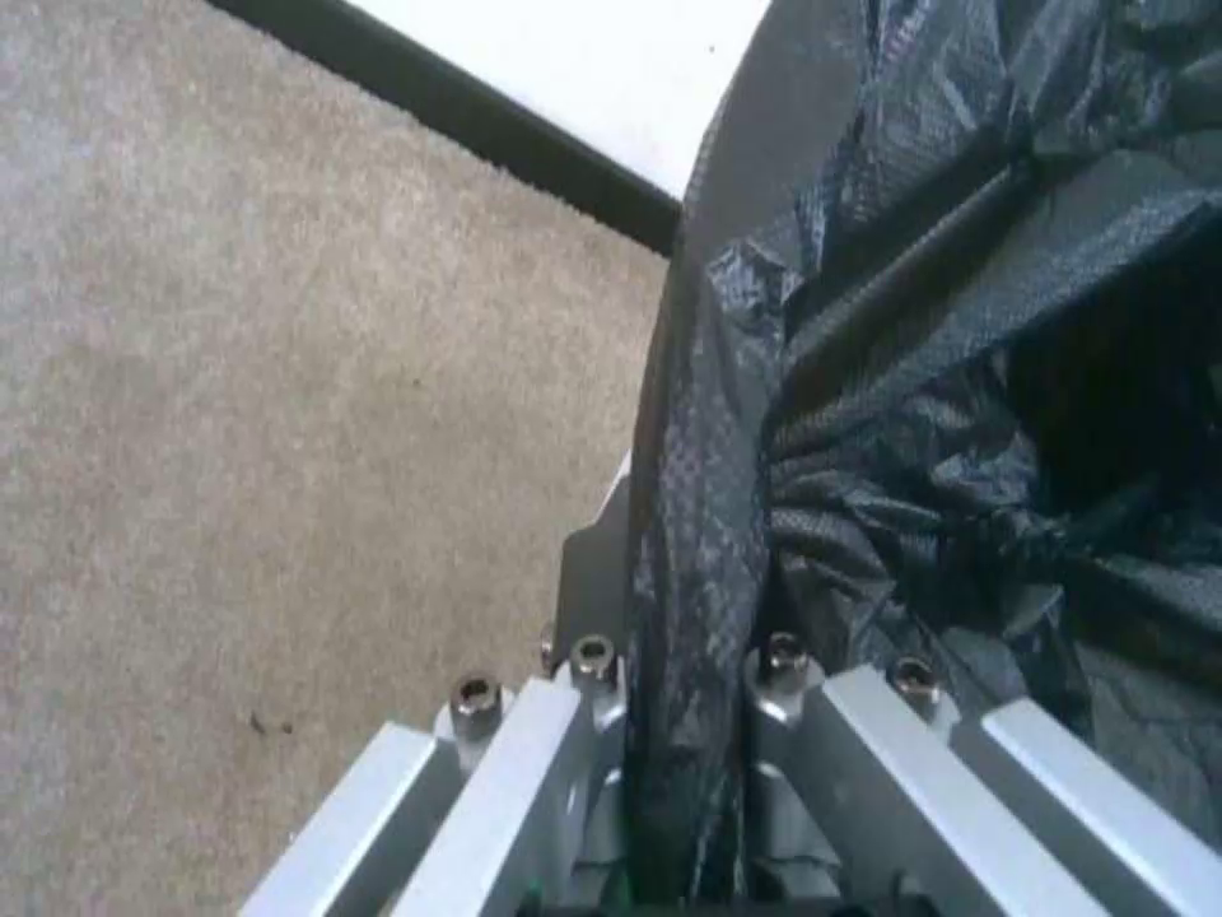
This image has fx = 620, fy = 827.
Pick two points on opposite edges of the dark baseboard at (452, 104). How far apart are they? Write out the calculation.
True span ≈ 5.3 cm
Edge pixels: (438, 130), (469, 75)
Span in pixels = √((469 − 438)² + (130 − 75)²) = 63 px
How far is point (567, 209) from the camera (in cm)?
60.2
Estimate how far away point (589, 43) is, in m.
0.486
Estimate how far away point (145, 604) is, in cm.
36.8
